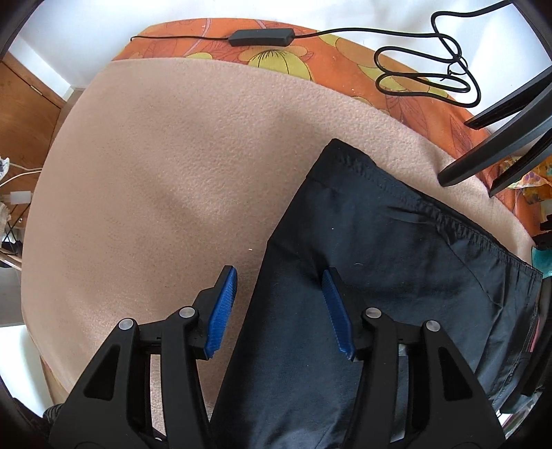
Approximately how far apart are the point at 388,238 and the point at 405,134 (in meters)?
0.095

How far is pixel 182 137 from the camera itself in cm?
15.1

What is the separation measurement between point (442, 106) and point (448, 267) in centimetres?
17.1

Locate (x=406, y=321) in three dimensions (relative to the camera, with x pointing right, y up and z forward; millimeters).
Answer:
(90, -70, 115)

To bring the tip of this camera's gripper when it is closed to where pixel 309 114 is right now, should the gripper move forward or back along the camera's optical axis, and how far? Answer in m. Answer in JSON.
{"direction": "forward", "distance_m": 0.024}

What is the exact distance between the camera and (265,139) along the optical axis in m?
0.149

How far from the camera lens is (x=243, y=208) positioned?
140 mm

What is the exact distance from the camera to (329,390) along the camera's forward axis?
0.111 meters

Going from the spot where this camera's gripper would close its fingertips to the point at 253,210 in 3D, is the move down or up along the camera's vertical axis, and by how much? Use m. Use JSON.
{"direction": "up", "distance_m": 0.042}

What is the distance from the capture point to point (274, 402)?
10.6 cm

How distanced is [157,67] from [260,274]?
0.831 ft

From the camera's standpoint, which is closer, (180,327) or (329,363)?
(180,327)

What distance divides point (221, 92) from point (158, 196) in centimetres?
10.4

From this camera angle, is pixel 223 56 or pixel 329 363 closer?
pixel 329 363

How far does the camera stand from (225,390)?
10.3 centimetres

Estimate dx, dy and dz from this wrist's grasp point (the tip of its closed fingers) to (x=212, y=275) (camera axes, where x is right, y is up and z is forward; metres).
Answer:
(-0.043, 0.000, 0.004)

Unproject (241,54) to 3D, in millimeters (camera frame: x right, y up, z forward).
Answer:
(-37, 174, 174)

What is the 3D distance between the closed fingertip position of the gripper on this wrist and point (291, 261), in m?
0.015

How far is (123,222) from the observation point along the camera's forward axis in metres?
0.144

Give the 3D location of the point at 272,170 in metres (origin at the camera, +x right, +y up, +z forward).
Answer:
(-0.003, 0.034, 0.145)

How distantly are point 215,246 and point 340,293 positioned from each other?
84mm

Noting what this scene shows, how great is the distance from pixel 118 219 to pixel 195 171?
0.083 metres

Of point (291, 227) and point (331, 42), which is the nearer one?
point (291, 227)

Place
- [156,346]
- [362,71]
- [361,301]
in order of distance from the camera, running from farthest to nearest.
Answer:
[362,71], [361,301], [156,346]

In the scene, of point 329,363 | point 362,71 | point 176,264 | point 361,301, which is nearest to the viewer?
point 361,301

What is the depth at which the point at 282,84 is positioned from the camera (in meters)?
0.159

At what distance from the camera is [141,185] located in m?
0.147
